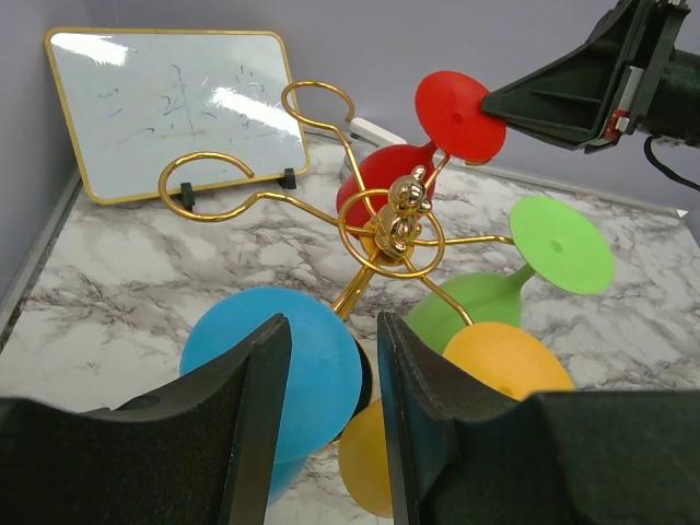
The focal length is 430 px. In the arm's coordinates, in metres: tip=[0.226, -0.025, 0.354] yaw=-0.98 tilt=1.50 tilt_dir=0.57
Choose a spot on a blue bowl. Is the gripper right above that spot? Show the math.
Blue bowl: at (324, 382)
Spot straight below the gripper: (311, 364)
Offset right in the image: about 0.006 m
Offset up in the image: about -0.007 m
Image right, in the arm's axes = (cos(yaw), sin(yaw)) = (cos(-0.98), sin(-0.98)) = (0.557, -0.830)
Image up, in the arm's axes = (-sin(yaw), cos(yaw)) = (0.830, 0.557)
Move = offset right * image right + offset up * image up = 0.006 * (0.557, -0.830) + (-0.007) * (0.830, 0.557) = (-0.002, -0.009) m
New position = tip + move = (0.226, -0.025) + (-0.002, -0.009) = (0.224, -0.034) m
Distance to move = sqrt((-0.002)^2 + (-0.009)^2) = 0.009 m
Lined up (within 0.02 m)? 0.009 < 0.02, so yes
